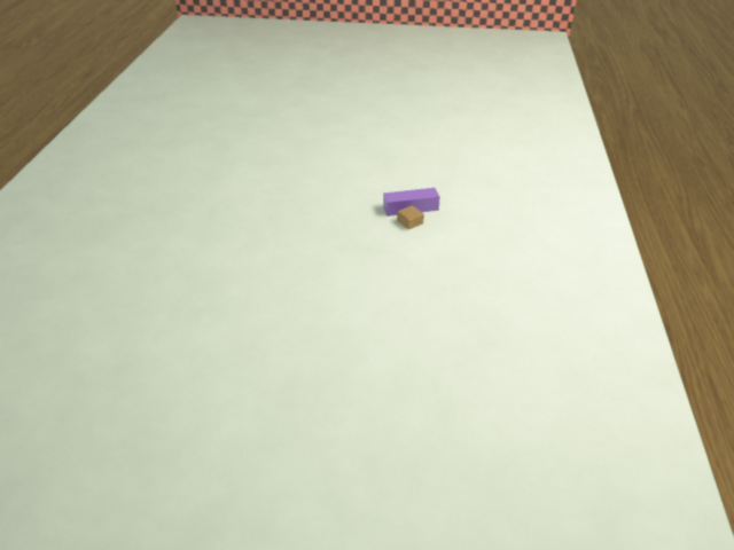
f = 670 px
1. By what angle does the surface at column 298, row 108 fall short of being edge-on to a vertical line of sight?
About 90 deg.
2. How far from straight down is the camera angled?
About 51 deg.
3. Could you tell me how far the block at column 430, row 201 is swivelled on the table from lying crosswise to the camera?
About 12 deg.
